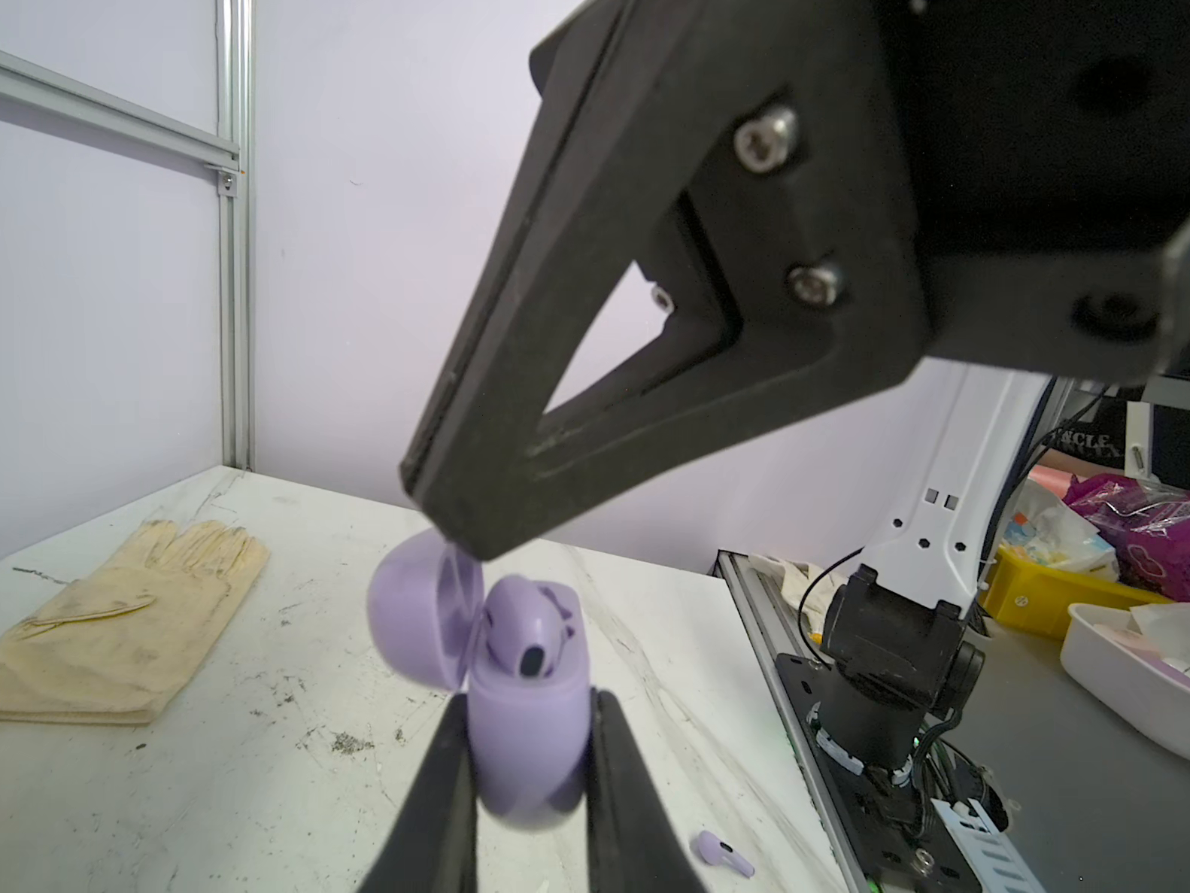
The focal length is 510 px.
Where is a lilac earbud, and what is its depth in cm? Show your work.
Location: (526, 621)
Edge pixels: (484, 613), (563, 642)
Size in pixels = sqrt((563 - 484)**2 + (642 - 613)**2) = 84 px
Physical size ~ 1.4 cm
Depth = focal length * physical size / size in pixels = 510 * 1.4 / 84 = 8.5 cm
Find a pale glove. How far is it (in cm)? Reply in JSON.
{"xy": [99, 659], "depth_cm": 36.9}
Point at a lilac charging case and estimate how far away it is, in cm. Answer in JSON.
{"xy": [425, 590], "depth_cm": 8.3}
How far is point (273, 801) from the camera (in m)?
0.303
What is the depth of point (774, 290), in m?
0.079
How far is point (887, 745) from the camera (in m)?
0.369
